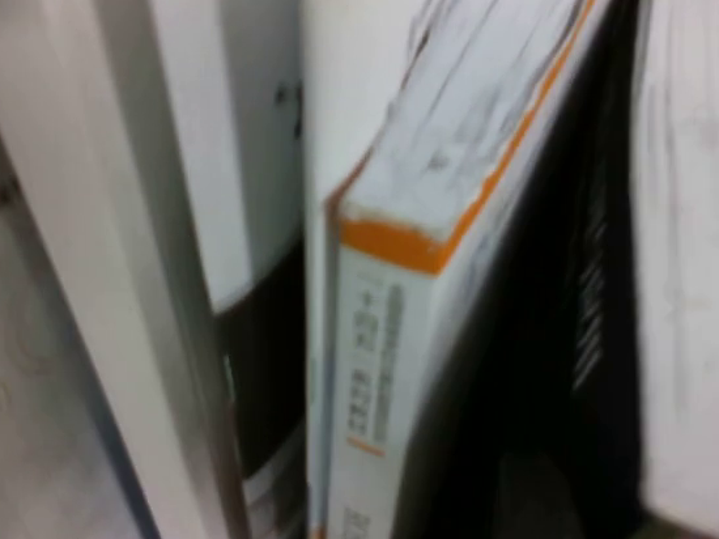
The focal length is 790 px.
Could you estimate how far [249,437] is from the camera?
0.137 meters

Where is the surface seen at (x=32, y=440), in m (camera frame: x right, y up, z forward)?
(-0.057, -0.030, 0.139)

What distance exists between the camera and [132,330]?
10.7 cm

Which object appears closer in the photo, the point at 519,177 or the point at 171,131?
the point at 171,131

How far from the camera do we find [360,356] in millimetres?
104

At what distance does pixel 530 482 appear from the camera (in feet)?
0.328

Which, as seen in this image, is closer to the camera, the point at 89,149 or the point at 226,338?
the point at 89,149

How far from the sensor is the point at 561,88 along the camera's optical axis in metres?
0.120

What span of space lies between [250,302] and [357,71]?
0.040 meters

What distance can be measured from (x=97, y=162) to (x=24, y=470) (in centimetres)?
8.1

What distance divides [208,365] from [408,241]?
0.045 metres

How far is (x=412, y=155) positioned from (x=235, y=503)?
0.087m

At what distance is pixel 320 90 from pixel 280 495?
0.101 meters

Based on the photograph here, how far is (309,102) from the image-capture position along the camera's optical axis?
8.4 cm

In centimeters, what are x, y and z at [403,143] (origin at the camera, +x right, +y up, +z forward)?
(0.5, 1.5, 9.5)

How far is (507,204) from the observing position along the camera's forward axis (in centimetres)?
11.1

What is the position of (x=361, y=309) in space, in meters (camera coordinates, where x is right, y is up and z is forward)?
(0.000, -0.005, 0.098)

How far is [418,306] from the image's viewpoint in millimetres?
94

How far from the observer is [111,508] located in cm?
17.8

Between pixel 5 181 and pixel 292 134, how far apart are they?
0.039 metres

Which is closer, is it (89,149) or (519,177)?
(89,149)
